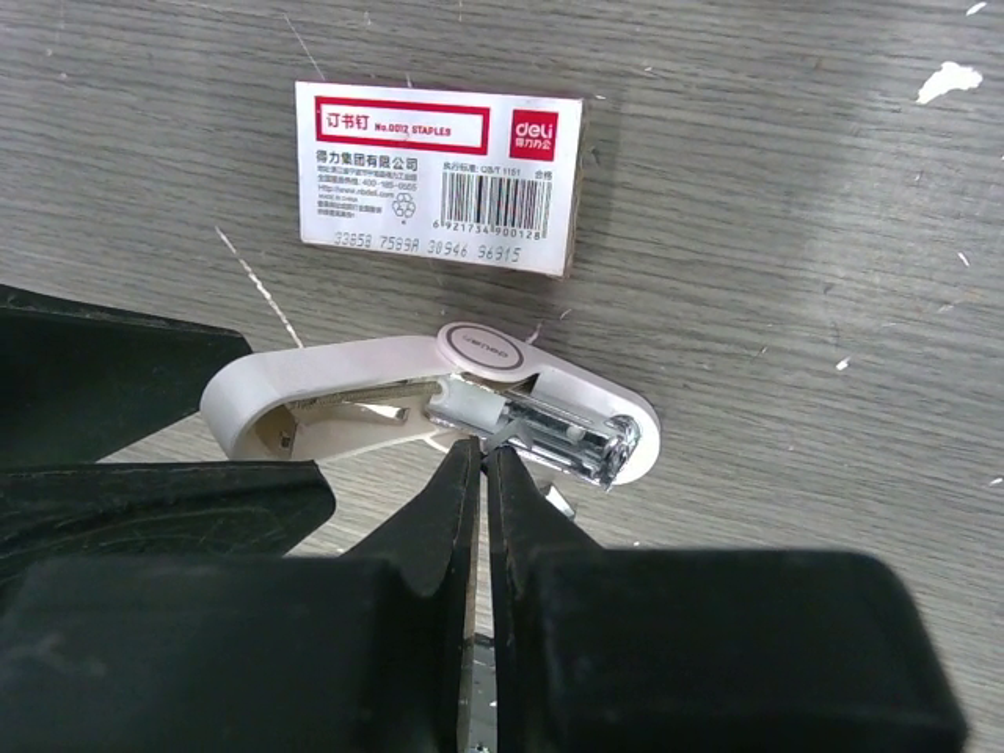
The red-and-white box is approximately 0.04 meters in width.
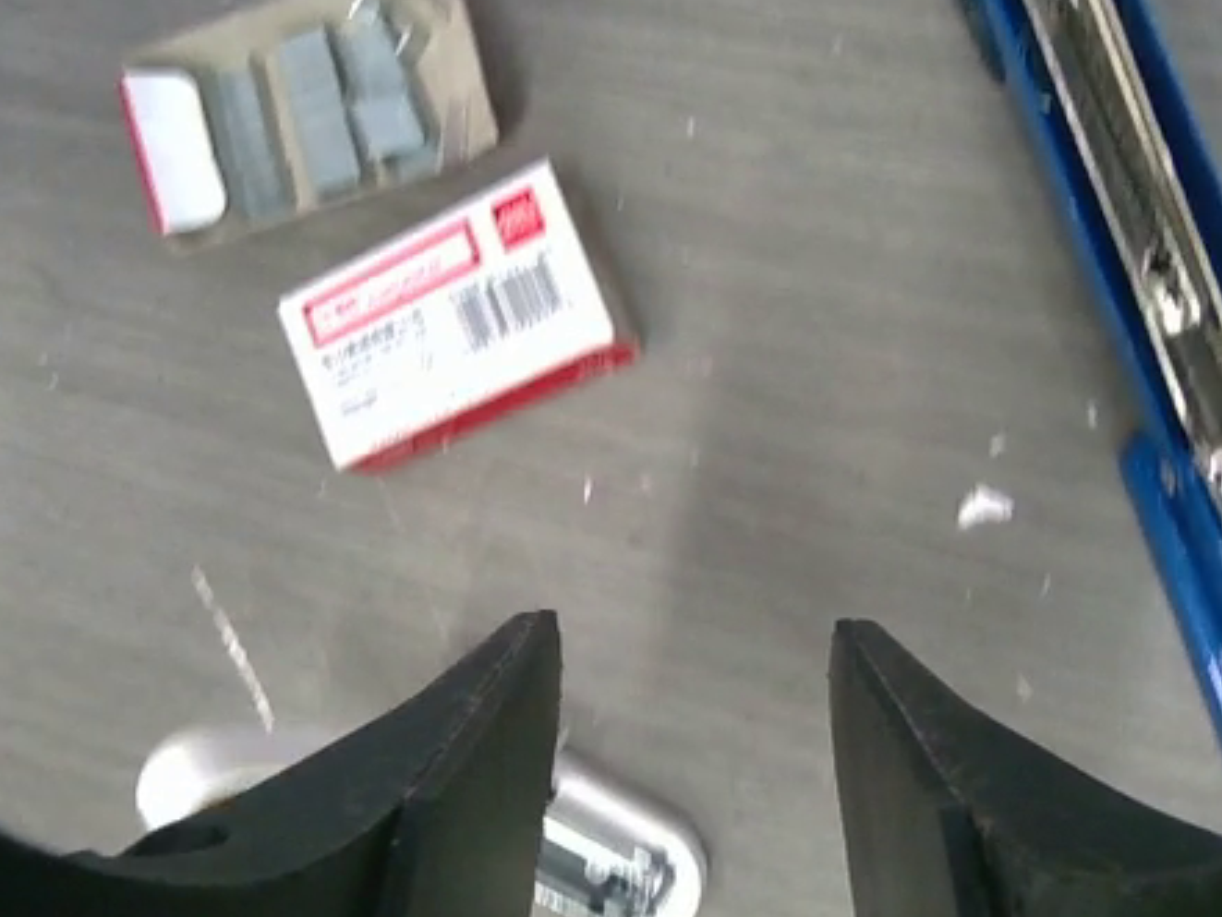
The box at (475, 317) is approximately 0.04 meters in width.
